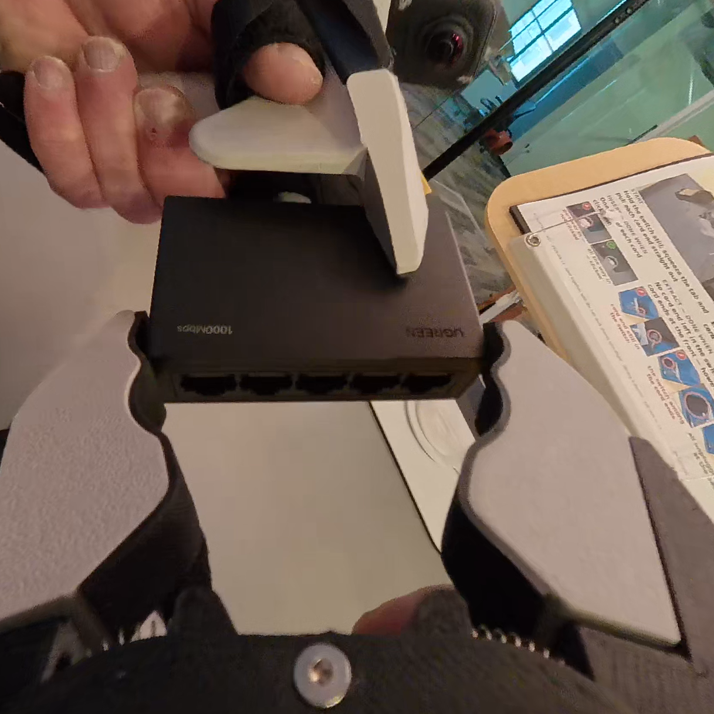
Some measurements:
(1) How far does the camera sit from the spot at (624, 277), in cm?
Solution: 40.3
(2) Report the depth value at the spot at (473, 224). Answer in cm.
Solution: 434.3
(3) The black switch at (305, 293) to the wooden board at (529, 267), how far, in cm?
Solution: 31.3
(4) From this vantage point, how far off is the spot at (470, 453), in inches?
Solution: 3.3
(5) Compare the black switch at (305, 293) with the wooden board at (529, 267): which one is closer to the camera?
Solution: black switch
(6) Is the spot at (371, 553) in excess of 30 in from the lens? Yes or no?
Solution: No
